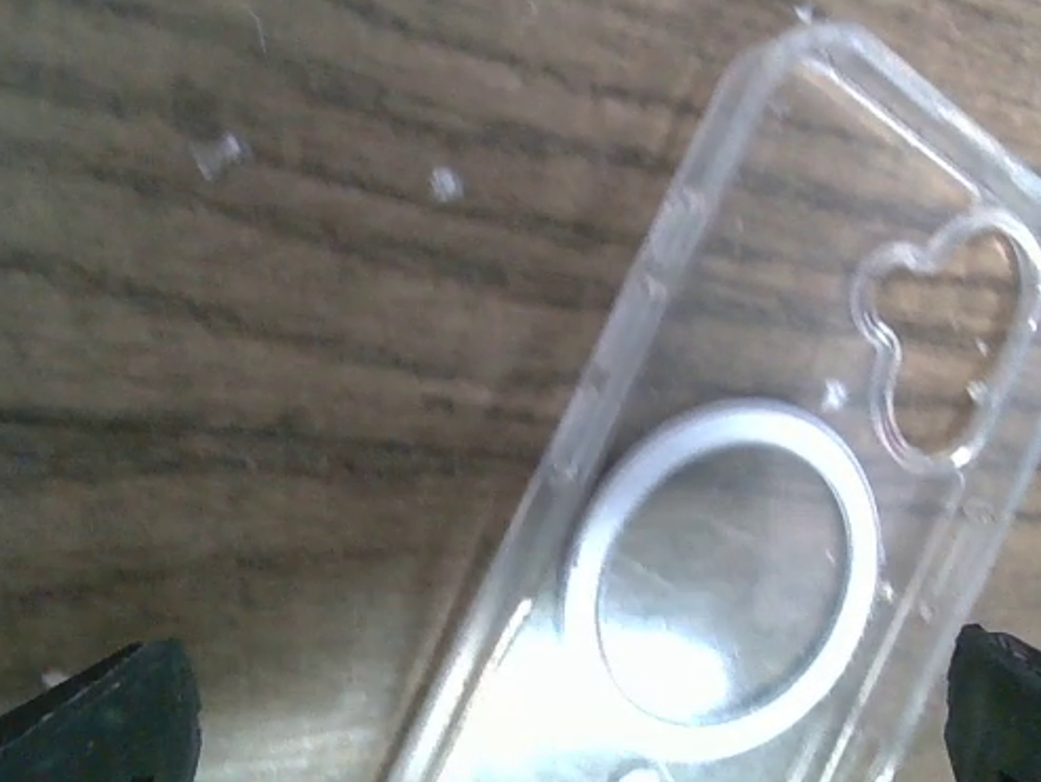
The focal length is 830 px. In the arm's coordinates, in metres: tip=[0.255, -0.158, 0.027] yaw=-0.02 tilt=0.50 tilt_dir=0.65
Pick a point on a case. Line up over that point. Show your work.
Case: at (704, 641)
Where the gripper would land: (511, 622)
Offset right in the picture ≈ 0.031 m
Offset up in the picture ≈ -0.009 m
Picture right, in the arm's axes = (cos(yaw), sin(yaw)) = (cos(-0.02), sin(-0.02)) = (1.000, -0.020)
Picture up, in the arm's axes = (-sin(yaw), cos(yaw)) = (0.020, 1.000)
Move = offset right × picture right + offset up × picture up = 0.031 × (1.000, -0.020) + (-0.009) × (0.020, 1.000) = (0.031, -0.010) m
New position = tip + move = (0.255, -0.158) + (0.031, -0.010) = (0.286, -0.168) m
Distance to move = √(0.031² + (-0.010)²) = 0.033 m
Lined up before the move (within 0.02 m)? 0.033 ≥ 0.02, so no
